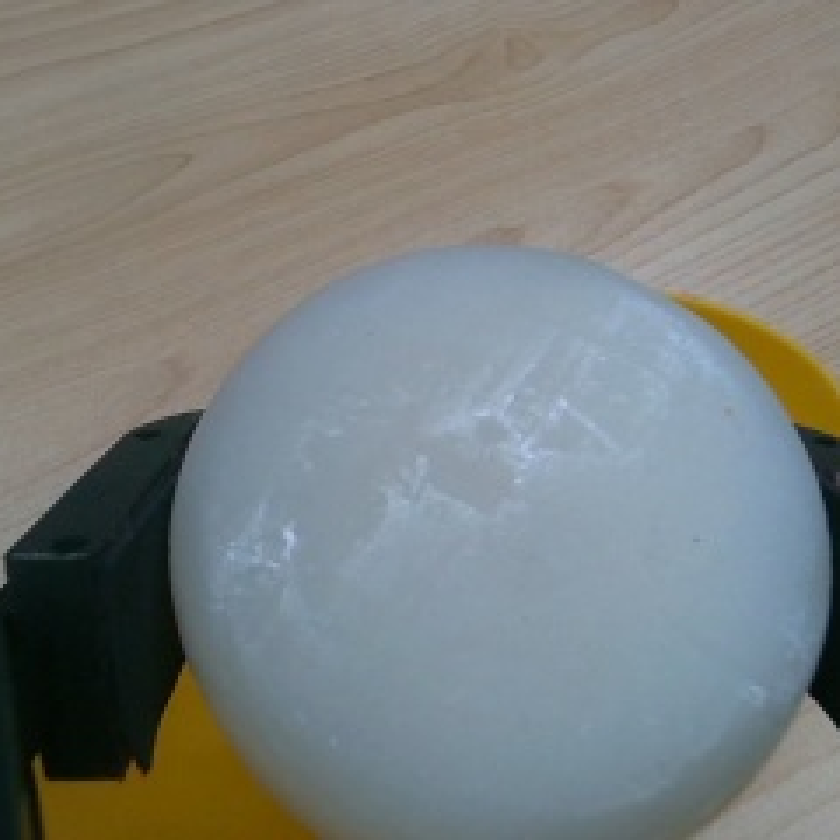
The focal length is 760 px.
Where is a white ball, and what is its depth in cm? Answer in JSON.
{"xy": [505, 568], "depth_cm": 6.0}
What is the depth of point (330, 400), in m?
0.065
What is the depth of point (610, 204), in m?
0.204
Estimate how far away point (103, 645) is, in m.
0.065
